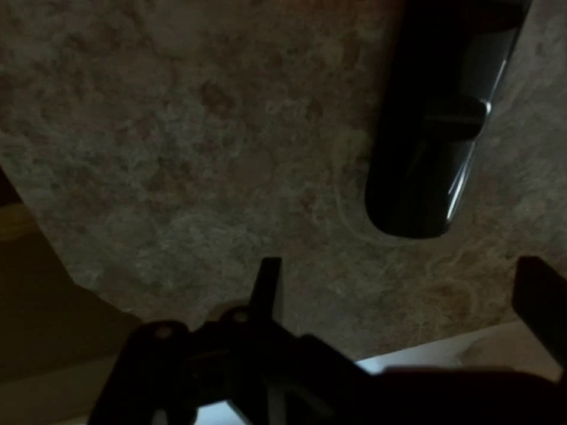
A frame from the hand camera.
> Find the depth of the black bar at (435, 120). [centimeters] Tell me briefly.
Estimated at 18.1 cm.
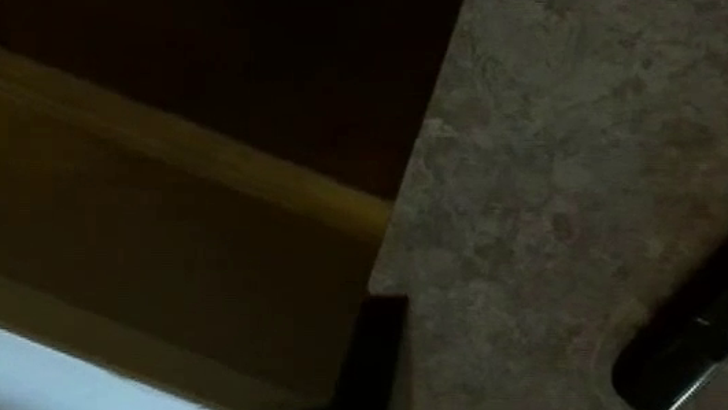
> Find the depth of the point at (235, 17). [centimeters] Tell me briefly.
Estimated at 115.0 cm.
